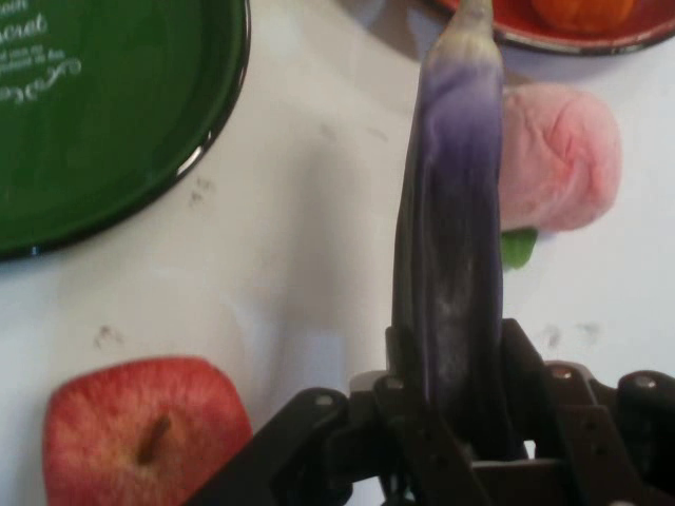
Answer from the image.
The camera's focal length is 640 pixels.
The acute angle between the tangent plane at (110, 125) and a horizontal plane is 10°.
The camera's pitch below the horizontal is 71°.
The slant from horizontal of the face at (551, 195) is 59°.
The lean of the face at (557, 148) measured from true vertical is 65°.
